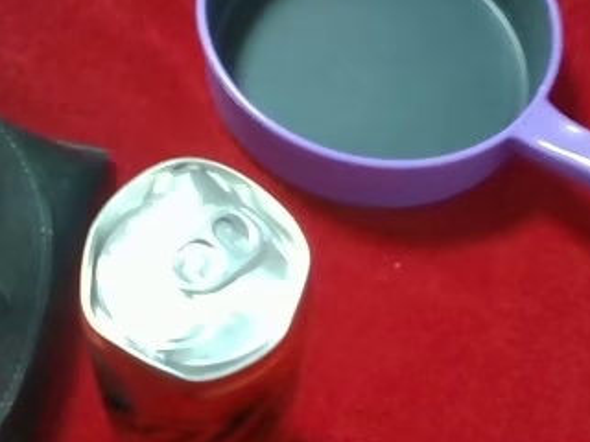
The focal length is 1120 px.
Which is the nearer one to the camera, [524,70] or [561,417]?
[561,417]

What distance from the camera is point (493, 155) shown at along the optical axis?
0.426 meters

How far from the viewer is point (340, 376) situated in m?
0.406

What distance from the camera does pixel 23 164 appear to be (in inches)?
16.07

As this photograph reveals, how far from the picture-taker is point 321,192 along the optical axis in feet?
1.431

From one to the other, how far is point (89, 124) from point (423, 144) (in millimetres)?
132

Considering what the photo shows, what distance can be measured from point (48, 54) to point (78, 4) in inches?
1.10

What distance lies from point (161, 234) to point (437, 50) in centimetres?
25.0

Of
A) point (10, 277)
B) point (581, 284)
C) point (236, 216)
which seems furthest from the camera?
point (581, 284)

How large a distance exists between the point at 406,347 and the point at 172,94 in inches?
5.55

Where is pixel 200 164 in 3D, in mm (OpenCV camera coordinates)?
(-23, -14, 274)

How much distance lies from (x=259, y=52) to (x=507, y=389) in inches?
6.87

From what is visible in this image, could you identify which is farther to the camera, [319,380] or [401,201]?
[401,201]

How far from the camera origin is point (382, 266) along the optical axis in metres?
0.429

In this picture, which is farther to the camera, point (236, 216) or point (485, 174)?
point (485, 174)

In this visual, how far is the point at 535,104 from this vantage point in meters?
0.427

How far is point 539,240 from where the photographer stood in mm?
439

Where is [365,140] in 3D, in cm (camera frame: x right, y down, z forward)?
(2.9, -3.3, 45.4)

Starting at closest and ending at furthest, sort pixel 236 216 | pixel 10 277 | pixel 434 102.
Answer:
1. pixel 236 216
2. pixel 10 277
3. pixel 434 102

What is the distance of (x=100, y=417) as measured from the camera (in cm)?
39.4

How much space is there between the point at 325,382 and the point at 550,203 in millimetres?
121

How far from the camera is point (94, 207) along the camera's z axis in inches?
16.87

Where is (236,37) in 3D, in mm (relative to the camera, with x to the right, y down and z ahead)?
(-24, -76, 475)
